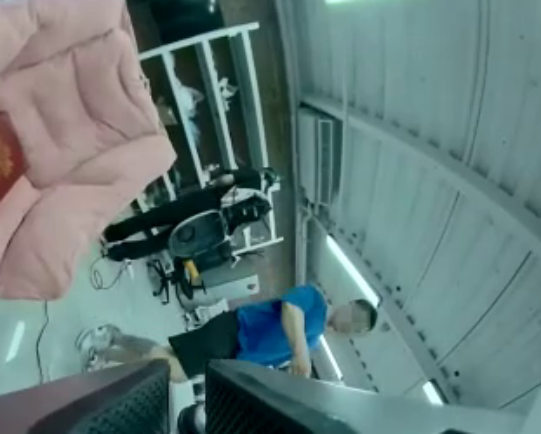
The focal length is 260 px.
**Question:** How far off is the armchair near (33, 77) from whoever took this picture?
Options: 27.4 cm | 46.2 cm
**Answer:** 46.2 cm

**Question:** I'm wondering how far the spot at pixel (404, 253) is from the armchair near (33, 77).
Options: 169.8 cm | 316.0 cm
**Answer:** 316.0 cm

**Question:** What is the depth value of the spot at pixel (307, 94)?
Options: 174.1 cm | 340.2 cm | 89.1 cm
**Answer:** 340.2 cm

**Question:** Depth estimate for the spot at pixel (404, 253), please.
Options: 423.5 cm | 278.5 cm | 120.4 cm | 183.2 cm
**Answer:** 278.5 cm

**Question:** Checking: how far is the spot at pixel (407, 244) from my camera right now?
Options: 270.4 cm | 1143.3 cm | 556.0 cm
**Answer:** 270.4 cm

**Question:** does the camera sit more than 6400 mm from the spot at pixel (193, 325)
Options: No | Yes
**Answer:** No

